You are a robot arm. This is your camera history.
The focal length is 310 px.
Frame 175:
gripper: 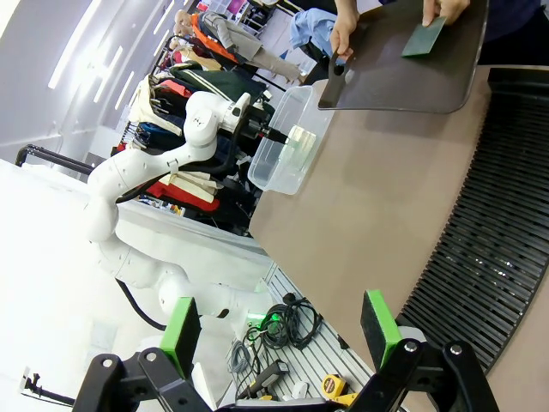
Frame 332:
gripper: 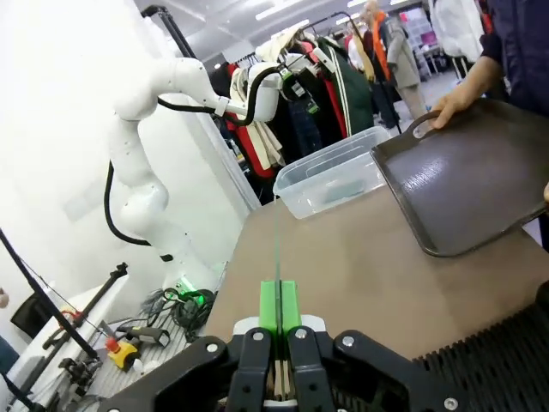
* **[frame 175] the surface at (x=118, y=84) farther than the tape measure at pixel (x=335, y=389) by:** 16.2 ft
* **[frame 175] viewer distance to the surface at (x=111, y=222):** 2.6 ft
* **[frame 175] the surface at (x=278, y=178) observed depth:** 2.8 ft
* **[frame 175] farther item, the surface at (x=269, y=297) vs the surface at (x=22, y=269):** the surface at (x=22, y=269)
